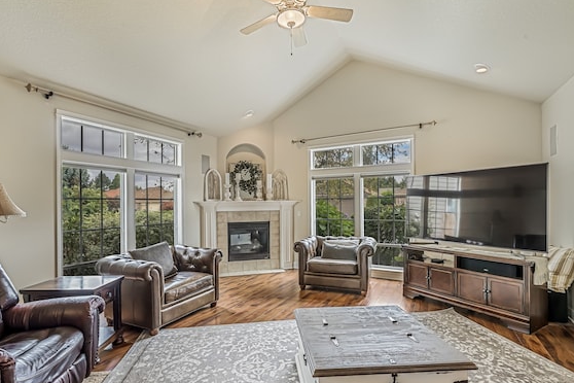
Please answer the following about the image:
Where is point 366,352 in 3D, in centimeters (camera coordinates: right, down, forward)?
(48, 97, 185)

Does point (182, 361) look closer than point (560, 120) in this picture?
Yes

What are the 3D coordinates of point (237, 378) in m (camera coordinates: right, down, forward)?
(-0.39, 1.45, 2.35)

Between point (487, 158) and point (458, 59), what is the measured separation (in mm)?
1545

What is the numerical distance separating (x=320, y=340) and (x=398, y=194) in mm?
3868

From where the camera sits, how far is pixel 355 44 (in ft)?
16.3

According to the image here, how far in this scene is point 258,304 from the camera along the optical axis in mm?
4117

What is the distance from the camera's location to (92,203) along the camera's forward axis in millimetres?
4032

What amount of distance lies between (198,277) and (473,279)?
3.34 meters

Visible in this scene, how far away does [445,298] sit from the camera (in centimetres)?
399

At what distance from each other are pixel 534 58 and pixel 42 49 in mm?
4966

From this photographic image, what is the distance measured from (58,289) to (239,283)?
2.99 metres

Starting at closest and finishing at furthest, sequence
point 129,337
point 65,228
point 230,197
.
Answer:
point 129,337, point 65,228, point 230,197

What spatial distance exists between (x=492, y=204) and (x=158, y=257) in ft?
13.4

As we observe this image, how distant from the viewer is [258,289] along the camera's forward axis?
481 cm

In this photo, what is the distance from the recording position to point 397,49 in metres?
4.52

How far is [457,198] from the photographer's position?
417cm

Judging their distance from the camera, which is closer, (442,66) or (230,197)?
(442,66)

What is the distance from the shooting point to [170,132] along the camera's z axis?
17.2 feet

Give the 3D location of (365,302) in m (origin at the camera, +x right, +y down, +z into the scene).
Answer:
(1.07, 1.51, 4.19)

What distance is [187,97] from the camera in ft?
15.1

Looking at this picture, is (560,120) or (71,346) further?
(560,120)

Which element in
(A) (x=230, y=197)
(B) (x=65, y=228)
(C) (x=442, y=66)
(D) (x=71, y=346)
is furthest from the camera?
(A) (x=230, y=197)
